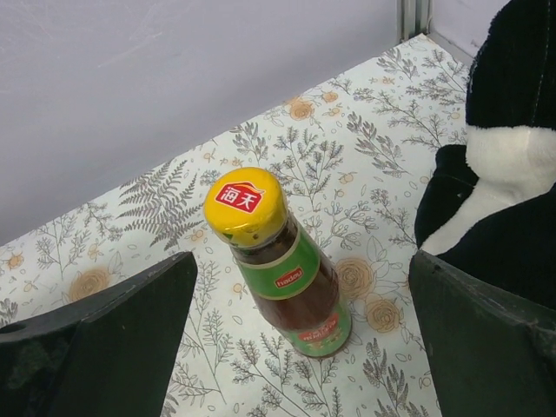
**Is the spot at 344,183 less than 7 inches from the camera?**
nope

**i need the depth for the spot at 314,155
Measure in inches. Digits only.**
16.0

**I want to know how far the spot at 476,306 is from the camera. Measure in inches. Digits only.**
3.5

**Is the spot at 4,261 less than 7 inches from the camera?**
nope

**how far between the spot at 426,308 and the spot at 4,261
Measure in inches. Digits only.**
19.0

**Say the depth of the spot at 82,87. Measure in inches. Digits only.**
16.2

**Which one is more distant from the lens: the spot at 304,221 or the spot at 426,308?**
spot at 304,221

